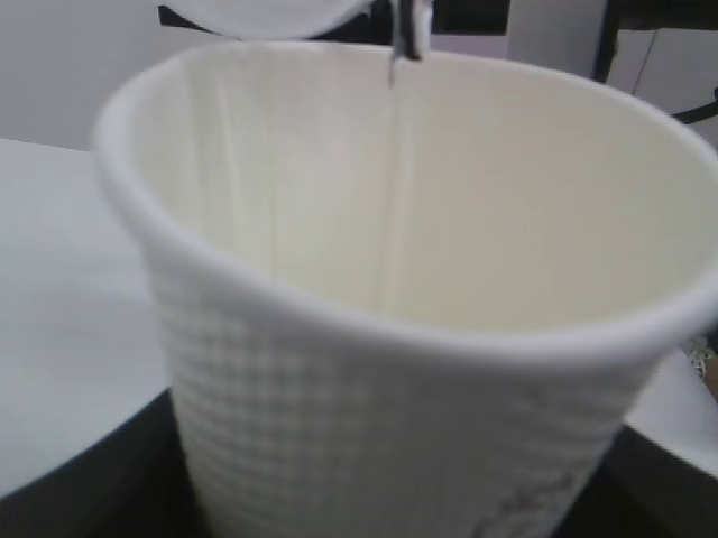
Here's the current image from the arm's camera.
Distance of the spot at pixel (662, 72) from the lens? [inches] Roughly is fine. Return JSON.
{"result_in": 35}
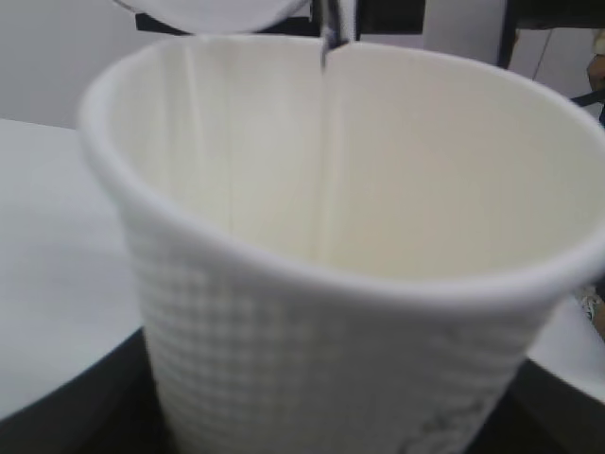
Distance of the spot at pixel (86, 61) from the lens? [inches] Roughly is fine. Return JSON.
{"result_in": 23}
